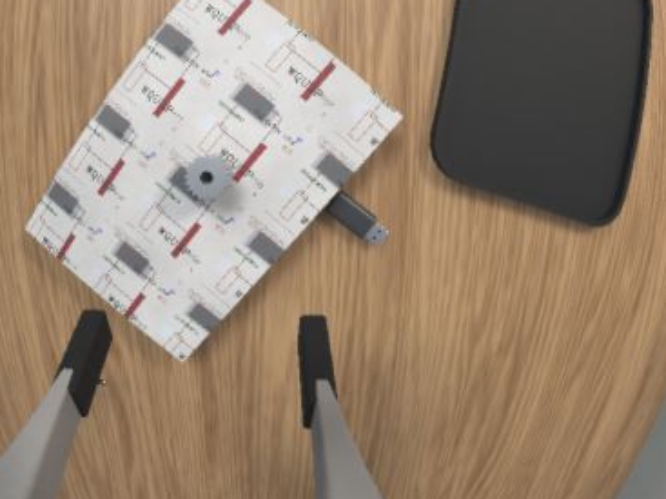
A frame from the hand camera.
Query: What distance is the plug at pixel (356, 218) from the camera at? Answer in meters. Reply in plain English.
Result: The range from the camera to the plug at pixel (356, 218) is 0.267 meters.
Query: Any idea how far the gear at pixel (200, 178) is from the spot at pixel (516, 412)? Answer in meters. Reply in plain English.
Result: distance from the gear at pixel (200, 178) to the spot at pixel (516, 412) is roughly 0.305 meters
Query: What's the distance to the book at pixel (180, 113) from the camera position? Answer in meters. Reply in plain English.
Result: Measured from the camera, the book at pixel (180, 113) is 0.227 meters away.
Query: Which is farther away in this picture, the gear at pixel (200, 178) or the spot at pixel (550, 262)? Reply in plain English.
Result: Of the gear at pixel (200, 178) and the spot at pixel (550, 262), the one sitting further away is the spot at pixel (550, 262).
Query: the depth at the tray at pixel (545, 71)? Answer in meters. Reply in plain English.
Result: As far as I can tell, the tray at pixel (545, 71) is 0.257 meters from the camera.
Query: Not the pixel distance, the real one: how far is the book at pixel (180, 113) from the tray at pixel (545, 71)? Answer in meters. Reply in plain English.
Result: The book at pixel (180, 113) and the tray at pixel (545, 71) sit about 0.237 meters from each other.
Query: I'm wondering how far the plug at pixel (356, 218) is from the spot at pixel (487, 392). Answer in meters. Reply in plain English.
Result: The straight-line distance between the spot at pixel (487, 392) and the plug at pixel (356, 218) is 0.179 meters.
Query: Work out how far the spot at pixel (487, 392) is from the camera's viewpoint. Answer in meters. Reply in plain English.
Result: In this image, the depth of the spot at pixel (487, 392) is roughly 0.321 meters.
